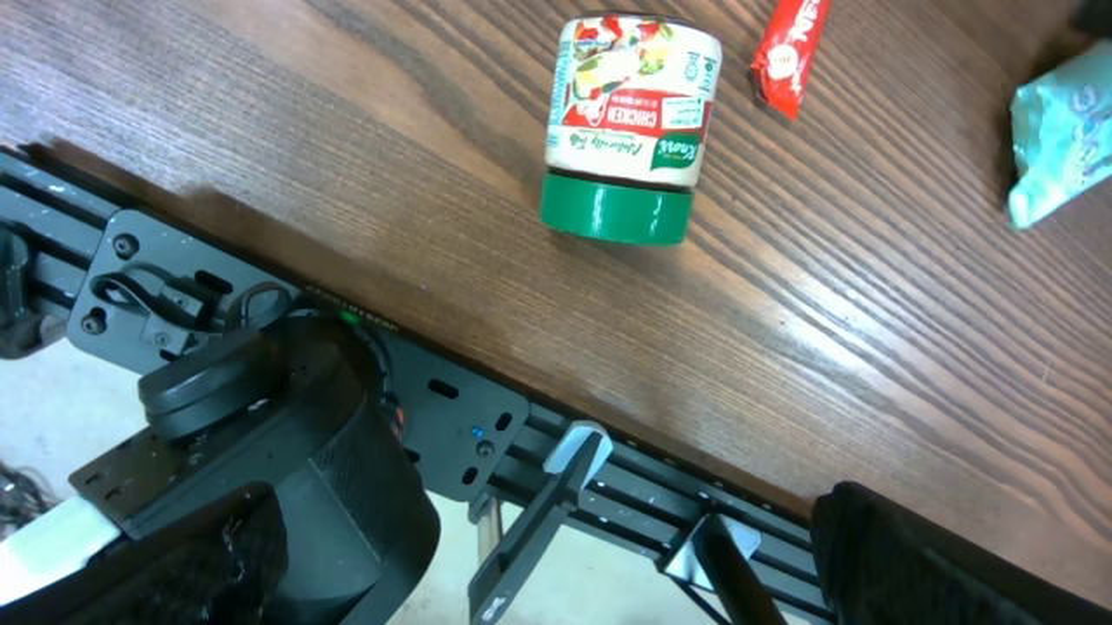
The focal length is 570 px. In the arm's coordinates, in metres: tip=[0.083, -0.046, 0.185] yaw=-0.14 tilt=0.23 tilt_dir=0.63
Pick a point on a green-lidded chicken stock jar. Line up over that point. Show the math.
Green-lidded chicken stock jar: at (638, 63)
Going straight down, the gripper lands at: (492, 262)
Gap right in the image ~ 0.052 m
Gap up in the image ~ 0.087 m
Image right, in the arm's axes = (cos(yaw), sin(yaw)) = (cos(-0.14), sin(-0.14)) = (0.990, -0.140)
Image up, in the arm's axes = (-sin(yaw), cos(yaw)) = (0.140, 0.990)
Move = gap right * image right + gap up * image up = 0.052 * (0.990, -0.140) + 0.087 * (0.140, 0.990) = (0.064, 0.079) m
Target = tip + move = (0.083, -0.046) + (0.064, 0.079) = (0.147, 0.033) m
Length of the move = sqrt(0.064**2 + 0.079**2) = 0.102 m
Lined up before the move (within 0.02 m)? 0.102 >= 0.02, so no
